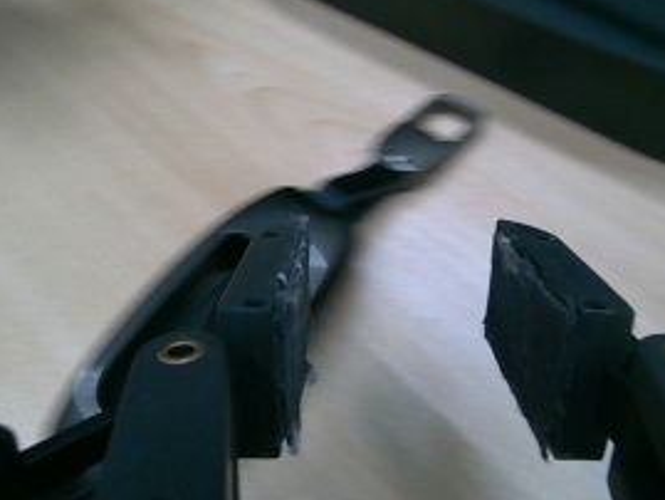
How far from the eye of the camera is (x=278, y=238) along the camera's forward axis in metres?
0.10

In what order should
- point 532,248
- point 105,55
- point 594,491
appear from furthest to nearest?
point 105,55 → point 594,491 → point 532,248

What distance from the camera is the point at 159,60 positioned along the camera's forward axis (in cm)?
21.6

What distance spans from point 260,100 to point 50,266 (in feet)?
0.29

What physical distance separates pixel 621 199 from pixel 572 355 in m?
0.10

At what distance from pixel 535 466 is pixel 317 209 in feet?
0.27

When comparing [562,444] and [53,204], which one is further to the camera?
[53,204]

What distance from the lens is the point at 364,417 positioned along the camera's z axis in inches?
5.02

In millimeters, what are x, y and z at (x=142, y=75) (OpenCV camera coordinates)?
(-74, -68, 212)

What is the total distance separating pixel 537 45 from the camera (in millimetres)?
167

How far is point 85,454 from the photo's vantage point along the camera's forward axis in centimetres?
6.7

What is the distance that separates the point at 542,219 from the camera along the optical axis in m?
0.16

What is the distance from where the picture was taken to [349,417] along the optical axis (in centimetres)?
12.8

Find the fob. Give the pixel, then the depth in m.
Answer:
[379, 176], 0.160 m

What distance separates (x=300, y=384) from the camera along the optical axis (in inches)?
3.57

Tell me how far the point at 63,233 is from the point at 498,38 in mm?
154

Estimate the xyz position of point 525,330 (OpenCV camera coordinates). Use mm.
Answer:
(32, 13, 88)

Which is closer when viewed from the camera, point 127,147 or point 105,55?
point 127,147
